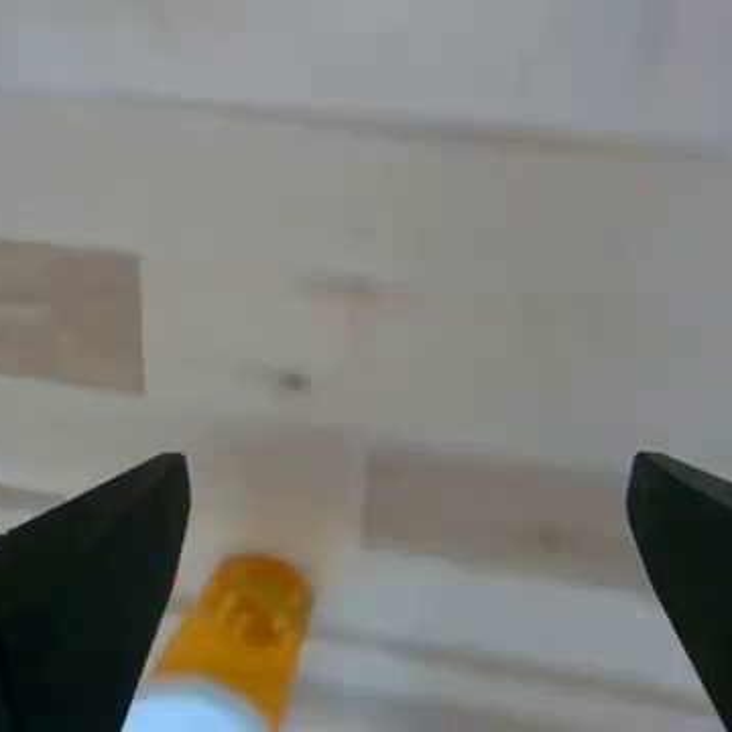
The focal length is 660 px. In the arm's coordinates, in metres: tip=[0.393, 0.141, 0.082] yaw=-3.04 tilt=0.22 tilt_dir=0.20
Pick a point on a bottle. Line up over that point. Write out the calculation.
Bottle: at (242, 621)
Where the gripper would land: (454, 322)
Gap right in the image ≈ -0.057 m
Gap up in the image ≈ -0.089 m
Image right, in the arm's axes = (cos(yaw), sin(yaw)) = (cos(-3.04), sin(-3.04)) = (-0.995, -0.101)
Image up, in the arm's axes = (-sin(yaw), cos(yaw)) = (0.101, -0.995)
Move = gap right × image right + gap up × image up = -0.057 × (-0.995, -0.101) + (-0.089) × (0.101, -0.995) = (0.048, 0.094) m
Goal = tip + move = (0.393, 0.141) + (0.048, 0.094) = (0.441, 0.235) m
Length of the move = √(0.048² + 0.094²) = 0.106 m
Lined up already (within 0.02 m)? 0.106 ≥ 0.02, so no
